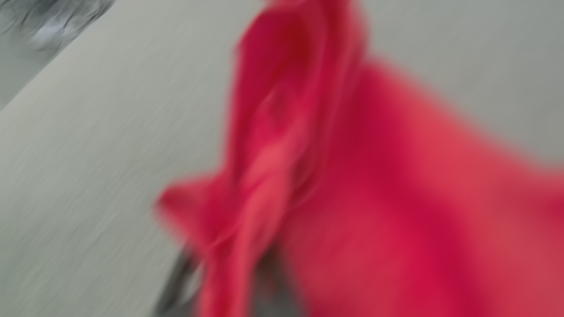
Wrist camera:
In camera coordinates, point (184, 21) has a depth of 42.0 cm.
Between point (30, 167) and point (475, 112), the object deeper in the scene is point (30, 167).
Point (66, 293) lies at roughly 23.0 cm from the camera.
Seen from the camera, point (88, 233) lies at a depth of 25.4 cm.
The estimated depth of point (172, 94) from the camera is 32.6 cm.
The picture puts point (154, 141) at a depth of 29.2 cm.
